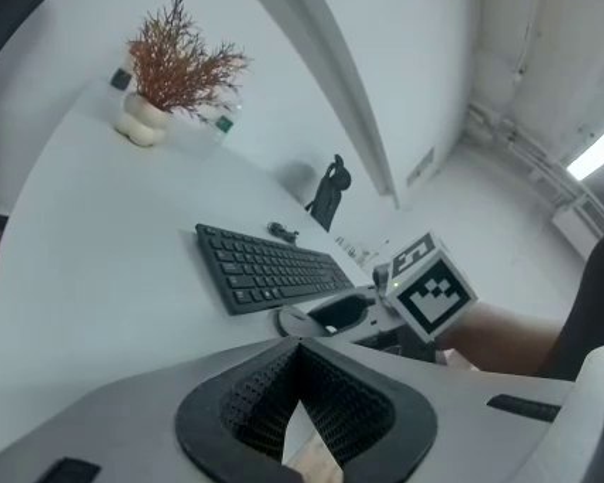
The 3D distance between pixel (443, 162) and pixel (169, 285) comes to 3902 mm.
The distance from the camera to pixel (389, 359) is 79 mm.
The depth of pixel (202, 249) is 252 mm.
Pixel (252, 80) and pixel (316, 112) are 455 mm apart.
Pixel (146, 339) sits 125 mm from the camera.
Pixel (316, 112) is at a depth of 1118 mm.
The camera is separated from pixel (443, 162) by 2961 mm.
